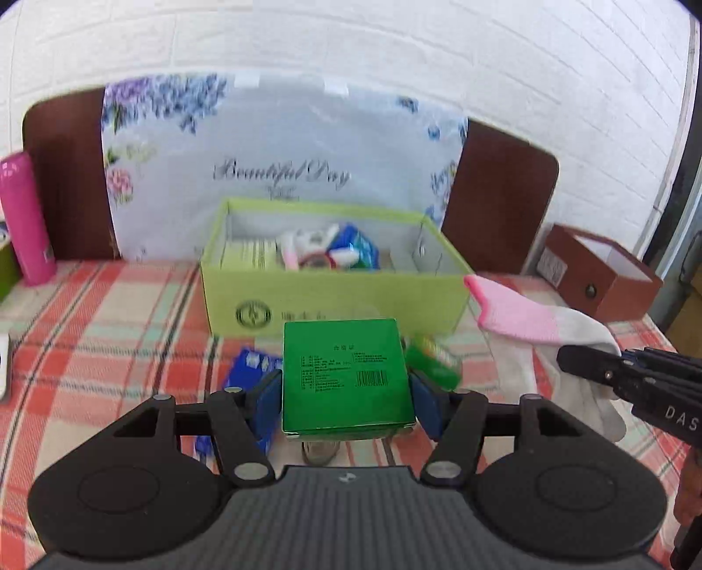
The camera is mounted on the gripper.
Tell me the depth offset from the surface at <375, 358> to the surface at <572, 343>. A rough figure will do.
=> 24 mm.
Between the surface at <258, 354> and the surface at <410, 181>, which is further from where the shot was taken?
=> The surface at <410, 181>.
In this picture, how far from the camera is the surface at <238, 83>? A rough figure will do.
=> 304 mm.
Find the depth of the surface at <135, 381>. A rough figure will do.
=> 255 mm.
